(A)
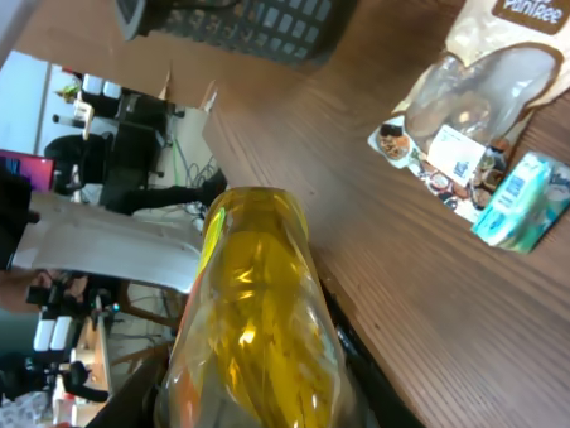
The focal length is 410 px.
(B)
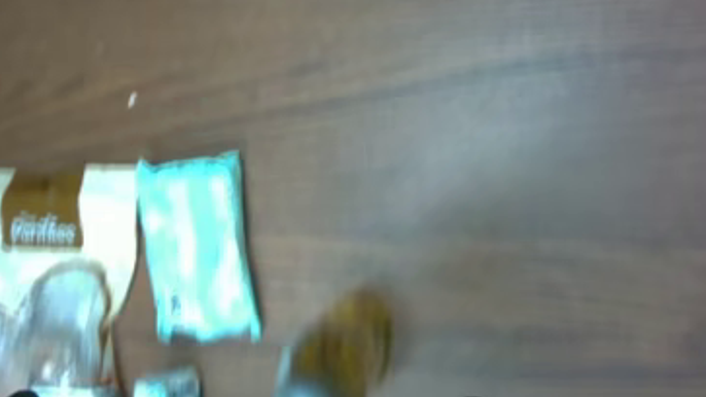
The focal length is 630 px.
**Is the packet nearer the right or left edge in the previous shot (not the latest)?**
right

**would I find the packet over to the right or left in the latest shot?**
left

